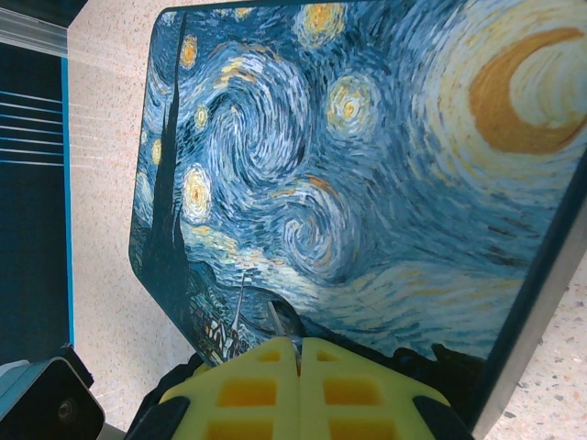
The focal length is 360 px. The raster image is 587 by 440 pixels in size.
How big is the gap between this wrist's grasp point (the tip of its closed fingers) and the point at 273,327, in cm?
1.6

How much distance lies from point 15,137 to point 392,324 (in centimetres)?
72.9

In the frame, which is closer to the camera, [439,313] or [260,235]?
[439,313]

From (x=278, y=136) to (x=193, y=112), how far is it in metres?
0.05

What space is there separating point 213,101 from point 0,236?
65.8 cm

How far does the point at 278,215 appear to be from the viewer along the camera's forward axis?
0.337 ft

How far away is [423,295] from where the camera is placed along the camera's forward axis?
0.07 meters

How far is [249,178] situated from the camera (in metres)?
0.11

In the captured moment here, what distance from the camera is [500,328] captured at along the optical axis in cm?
6.3

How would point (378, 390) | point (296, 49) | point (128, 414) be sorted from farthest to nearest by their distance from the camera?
point (128, 414) → point (296, 49) → point (378, 390)

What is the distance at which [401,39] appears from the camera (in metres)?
0.07

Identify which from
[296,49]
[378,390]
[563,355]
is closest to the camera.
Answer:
[378,390]

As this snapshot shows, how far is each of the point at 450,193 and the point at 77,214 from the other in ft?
2.00

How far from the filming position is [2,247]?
0.59 m

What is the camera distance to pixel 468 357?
66mm

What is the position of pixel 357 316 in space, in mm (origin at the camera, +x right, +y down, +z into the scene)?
(15, 22, 84)

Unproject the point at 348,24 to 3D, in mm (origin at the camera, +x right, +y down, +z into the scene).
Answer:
(12, -46, 82)

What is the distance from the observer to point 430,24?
69 millimetres

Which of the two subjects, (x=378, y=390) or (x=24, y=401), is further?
(x=24, y=401)

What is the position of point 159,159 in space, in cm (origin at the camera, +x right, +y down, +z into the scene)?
(-6.0, -2.8, 15.7)

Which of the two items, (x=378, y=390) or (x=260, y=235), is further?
(x=260, y=235)

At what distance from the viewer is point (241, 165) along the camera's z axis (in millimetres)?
113

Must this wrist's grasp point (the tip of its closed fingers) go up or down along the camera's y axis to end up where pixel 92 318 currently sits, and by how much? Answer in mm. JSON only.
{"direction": "down", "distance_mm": 102}

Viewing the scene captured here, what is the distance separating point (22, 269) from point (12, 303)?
0.06 m

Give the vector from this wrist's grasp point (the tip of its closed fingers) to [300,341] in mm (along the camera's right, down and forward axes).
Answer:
(0, -3, 4)

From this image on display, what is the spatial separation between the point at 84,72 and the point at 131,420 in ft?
1.52

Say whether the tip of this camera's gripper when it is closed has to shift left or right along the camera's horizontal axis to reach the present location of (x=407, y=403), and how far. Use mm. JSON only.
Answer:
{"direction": "right", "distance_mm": 18}
